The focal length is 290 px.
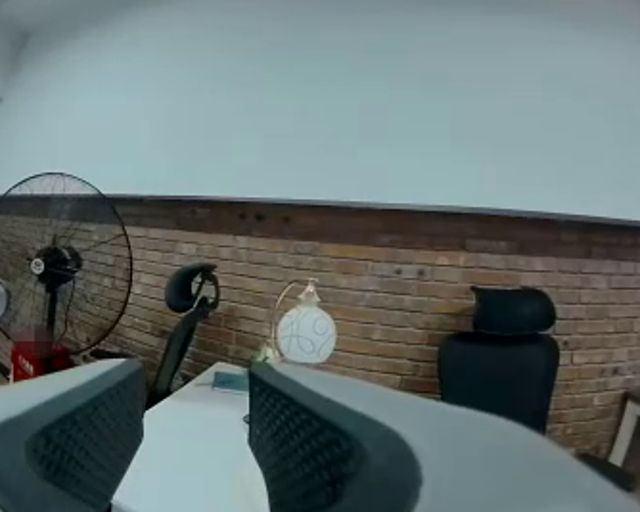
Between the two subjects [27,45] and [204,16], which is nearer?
[204,16]

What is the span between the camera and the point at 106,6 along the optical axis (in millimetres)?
1224

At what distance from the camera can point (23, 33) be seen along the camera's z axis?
4.139ft

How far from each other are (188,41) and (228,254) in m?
1.12

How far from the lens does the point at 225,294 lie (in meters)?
1.20

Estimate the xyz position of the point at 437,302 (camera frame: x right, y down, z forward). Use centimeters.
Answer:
(44.3, 17.1, 114.8)

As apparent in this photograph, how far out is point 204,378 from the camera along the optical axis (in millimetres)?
924

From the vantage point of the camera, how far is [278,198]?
3.519 feet

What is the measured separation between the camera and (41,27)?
129.7cm

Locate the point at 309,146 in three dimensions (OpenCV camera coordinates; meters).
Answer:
(-0.024, -0.406, 1.072)

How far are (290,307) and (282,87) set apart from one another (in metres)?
0.90

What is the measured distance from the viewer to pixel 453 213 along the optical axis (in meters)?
1.16

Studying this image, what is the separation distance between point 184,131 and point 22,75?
206.8cm

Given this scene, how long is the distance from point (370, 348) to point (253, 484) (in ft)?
2.38

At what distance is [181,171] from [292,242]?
568 mm

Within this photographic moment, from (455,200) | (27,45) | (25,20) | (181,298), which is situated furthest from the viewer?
(27,45)

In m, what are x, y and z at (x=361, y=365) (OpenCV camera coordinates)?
(0.169, 0.411, 1.147)

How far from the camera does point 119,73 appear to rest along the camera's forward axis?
1167 millimetres

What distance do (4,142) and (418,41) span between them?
284.2cm

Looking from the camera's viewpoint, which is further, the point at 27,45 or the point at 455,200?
the point at 27,45

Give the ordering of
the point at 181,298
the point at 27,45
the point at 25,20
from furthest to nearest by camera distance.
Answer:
the point at 27,45 → the point at 25,20 → the point at 181,298

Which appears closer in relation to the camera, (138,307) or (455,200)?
(455,200)

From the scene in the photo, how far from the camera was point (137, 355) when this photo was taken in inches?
47.55
